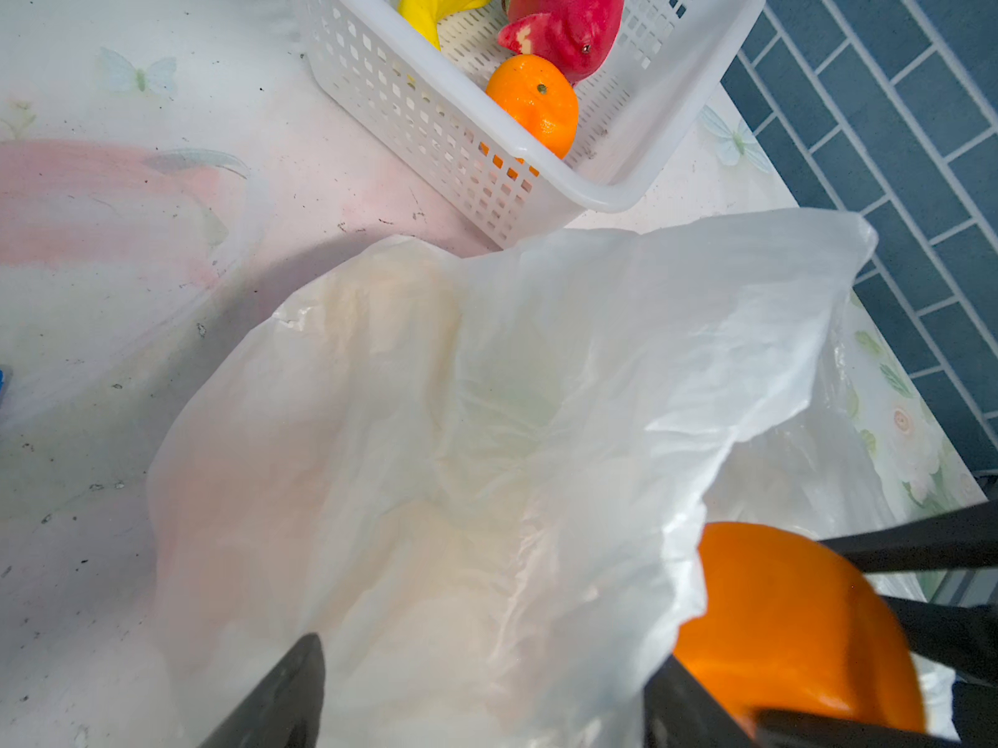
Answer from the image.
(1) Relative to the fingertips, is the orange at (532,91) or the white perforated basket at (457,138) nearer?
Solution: the white perforated basket
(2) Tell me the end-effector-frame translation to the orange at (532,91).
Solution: right by 3.9 cm, then up by 13.5 cm, then forward by 28.3 cm
